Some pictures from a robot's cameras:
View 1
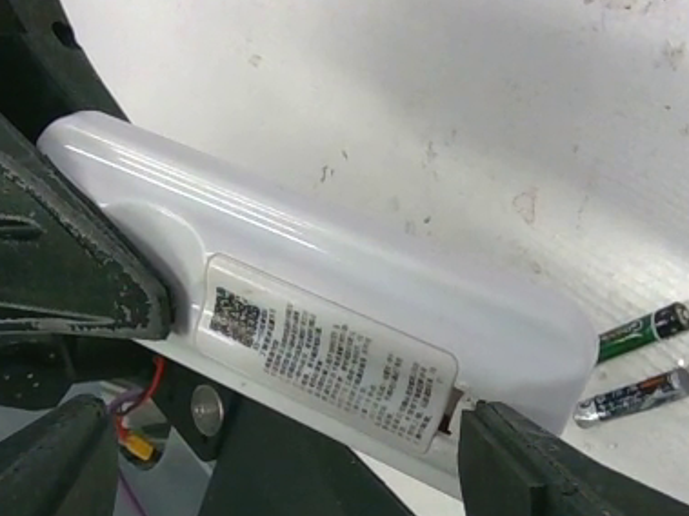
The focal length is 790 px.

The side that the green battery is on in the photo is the right.
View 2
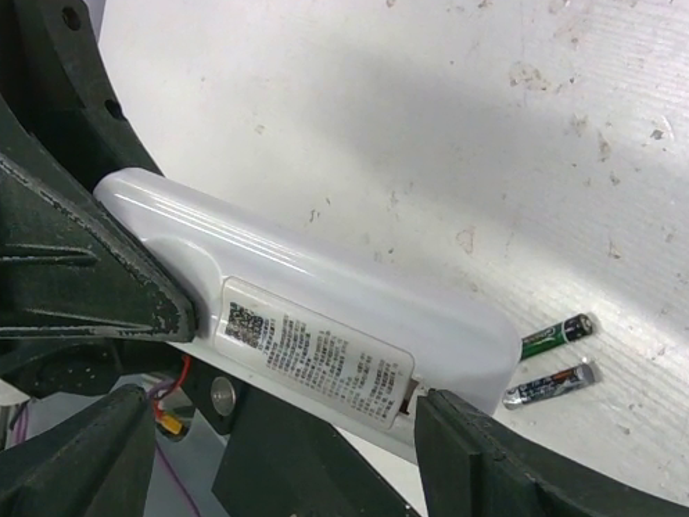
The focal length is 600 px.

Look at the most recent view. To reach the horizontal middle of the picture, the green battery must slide left.
